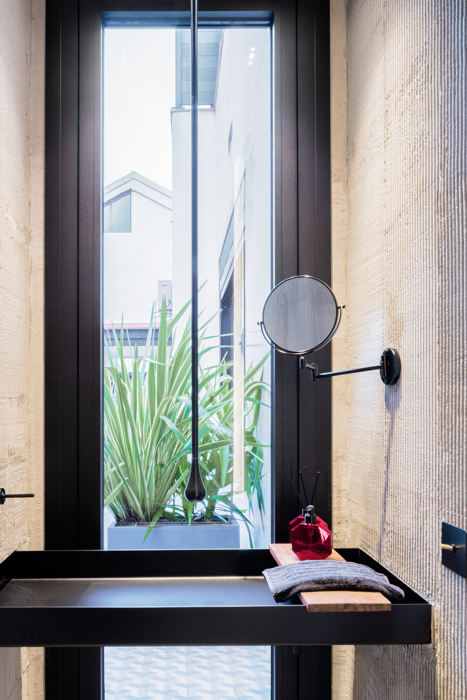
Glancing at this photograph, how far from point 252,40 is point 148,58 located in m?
0.32

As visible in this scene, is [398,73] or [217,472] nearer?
[398,73]

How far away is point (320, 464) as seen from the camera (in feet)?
6.29

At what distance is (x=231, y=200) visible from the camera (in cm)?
201

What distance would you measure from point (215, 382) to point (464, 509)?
0.95 metres

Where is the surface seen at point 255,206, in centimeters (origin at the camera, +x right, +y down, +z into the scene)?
(6, -42, 202)

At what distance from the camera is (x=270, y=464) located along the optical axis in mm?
1932

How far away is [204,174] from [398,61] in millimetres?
634

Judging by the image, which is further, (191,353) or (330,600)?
(191,353)

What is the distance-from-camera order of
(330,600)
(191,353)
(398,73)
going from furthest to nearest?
(191,353), (398,73), (330,600)

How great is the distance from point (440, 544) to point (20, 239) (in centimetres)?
132

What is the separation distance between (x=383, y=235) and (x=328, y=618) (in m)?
0.91

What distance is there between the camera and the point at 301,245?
6.47 ft

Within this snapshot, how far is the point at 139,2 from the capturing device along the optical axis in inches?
78.7

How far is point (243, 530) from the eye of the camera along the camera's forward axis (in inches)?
73.7

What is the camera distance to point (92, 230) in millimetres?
1924

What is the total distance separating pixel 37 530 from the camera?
181 cm

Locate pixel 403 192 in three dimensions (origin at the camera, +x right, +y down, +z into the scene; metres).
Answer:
(0.37, -0.34, 1.51)

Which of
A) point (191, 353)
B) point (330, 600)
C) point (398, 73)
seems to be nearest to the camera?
point (330, 600)

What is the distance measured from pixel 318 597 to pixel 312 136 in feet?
4.42

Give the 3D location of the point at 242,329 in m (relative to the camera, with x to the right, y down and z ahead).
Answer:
(0.02, -0.06, 1.97)

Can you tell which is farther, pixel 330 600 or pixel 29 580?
pixel 29 580

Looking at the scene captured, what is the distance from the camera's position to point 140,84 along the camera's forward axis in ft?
6.59
